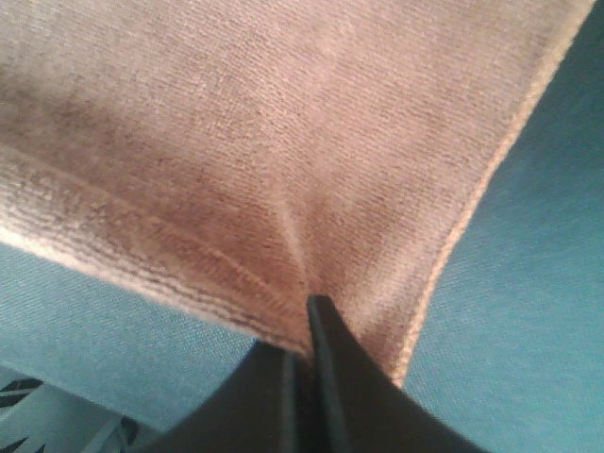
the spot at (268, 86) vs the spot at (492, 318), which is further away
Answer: The spot at (492, 318).
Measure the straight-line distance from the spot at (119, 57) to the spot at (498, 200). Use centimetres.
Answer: Around 14.9 centimetres.
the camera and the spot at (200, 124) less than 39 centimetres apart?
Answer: Yes.
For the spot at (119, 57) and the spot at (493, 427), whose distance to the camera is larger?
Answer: The spot at (493, 427).
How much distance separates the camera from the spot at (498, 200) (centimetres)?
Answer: Around 17.6 centimetres.
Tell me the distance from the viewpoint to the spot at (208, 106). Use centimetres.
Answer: Around 17.5 centimetres.
